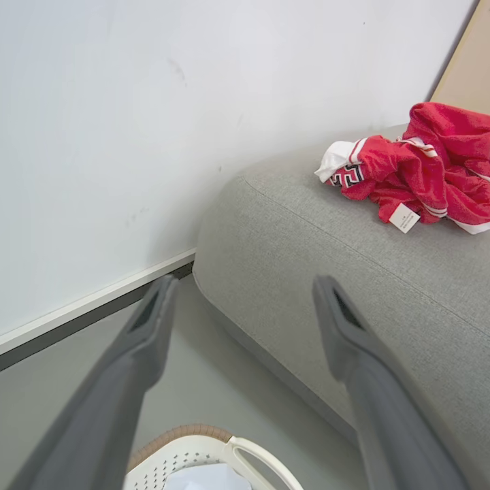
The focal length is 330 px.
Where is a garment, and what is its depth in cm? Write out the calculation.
Position in the image: (434, 171)
Edges: (411, 209), (437, 103)
Size in pixels = sqrt((437 - 411)**2 + (209 - 103)**2) = 109 px
Actual size ~ 13.4 cm
Distance = focal length * actual size / size in pixels = 330 * 13.4 / 109 = 40.6 cm
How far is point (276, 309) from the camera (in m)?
0.484
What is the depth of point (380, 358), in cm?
7.1
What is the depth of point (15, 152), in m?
0.369
